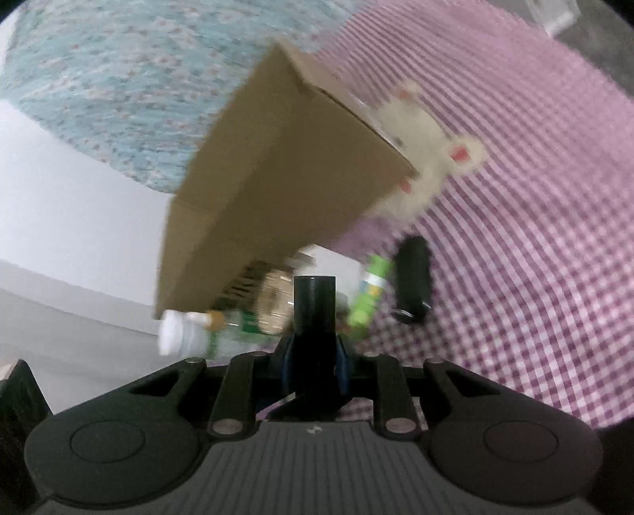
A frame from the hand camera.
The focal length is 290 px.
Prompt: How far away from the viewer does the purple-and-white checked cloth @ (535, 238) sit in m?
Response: 0.142

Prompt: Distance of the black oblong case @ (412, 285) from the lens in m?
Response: 0.188

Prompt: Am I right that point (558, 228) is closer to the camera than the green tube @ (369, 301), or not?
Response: Yes

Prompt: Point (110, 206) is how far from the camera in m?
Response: 0.875

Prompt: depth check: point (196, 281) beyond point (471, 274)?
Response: Yes

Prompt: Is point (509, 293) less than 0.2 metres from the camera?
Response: Yes

